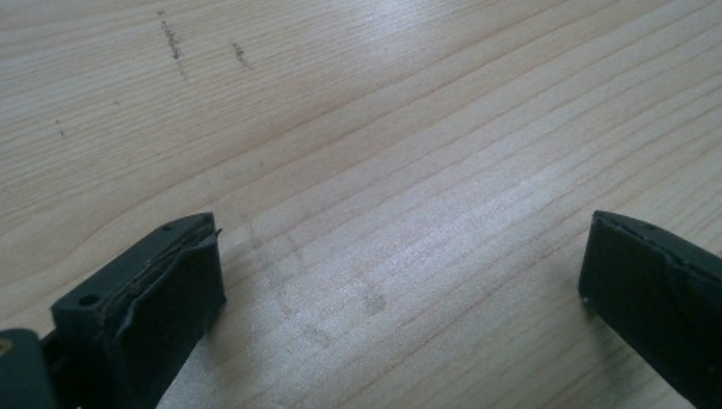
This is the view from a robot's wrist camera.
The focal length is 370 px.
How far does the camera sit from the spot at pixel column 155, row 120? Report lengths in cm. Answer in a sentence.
The spot at pixel column 155, row 120 lies at roughly 12.3 centimetres from the camera.
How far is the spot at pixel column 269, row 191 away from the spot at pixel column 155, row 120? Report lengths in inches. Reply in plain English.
Straight-line distance, the spot at pixel column 269, row 191 to the spot at pixel column 155, row 120: 1.9 inches.
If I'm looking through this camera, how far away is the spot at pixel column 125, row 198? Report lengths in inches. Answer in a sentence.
The spot at pixel column 125, row 198 appears at a camera distance of 4.3 inches.
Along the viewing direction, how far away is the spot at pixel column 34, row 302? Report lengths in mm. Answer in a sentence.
The estimated depth of the spot at pixel column 34, row 302 from the camera is 97 millimetres.
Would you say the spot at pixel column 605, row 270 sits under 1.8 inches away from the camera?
No
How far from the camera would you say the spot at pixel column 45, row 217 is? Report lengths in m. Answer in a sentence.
The z-distance from the camera to the spot at pixel column 45, row 217 is 0.108 metres.
